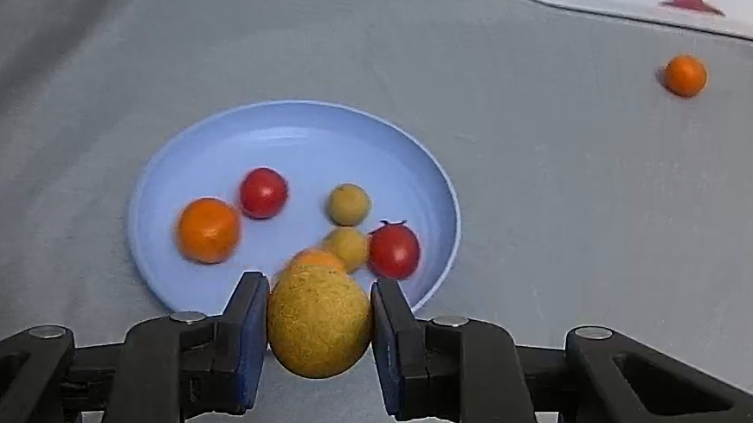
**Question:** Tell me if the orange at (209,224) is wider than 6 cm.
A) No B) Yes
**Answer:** A

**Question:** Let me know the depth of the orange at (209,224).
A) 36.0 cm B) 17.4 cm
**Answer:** A

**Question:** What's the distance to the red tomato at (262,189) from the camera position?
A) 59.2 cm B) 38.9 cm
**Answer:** B

